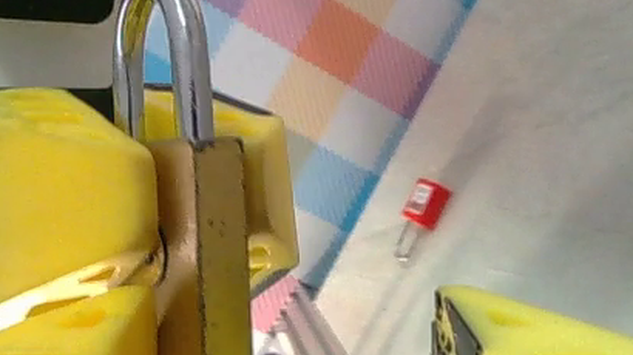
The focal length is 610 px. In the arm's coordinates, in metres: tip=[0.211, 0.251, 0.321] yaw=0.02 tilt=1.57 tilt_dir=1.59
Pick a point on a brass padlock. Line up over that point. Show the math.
Brass padlock: pixel (203, 294)
Spot straight below the gripper: (295, 317)
Gap right in the image ≈ -0.002 m
Gap up in the image ≈ -0.002 m
Image right, in the arm's axes = (cos(yaw), sin(yaw)) = (cos(0.02), sin(0.02)) = (1.000, 0.020)
Image up, in the arm's axes = (-sin(yaw), cos(yaw)) = (-0.020, 1.000)
Move = gap right · image right + gap up · image up = -0.002 · (1.000, 0.020) + (-0.002) · (-0.020, 1.000) = (-0.002, -0.002) m
Goal = tip + move = (0.211, 0.251) + (-0.002, -0.002) = (0.209, 0.249) m
Distance to move = √((-0.002)² + (-0.002)²) = 0.003 m
Lined up to begin with (within 0.02 m)? 0.003 < 0.02, so yes
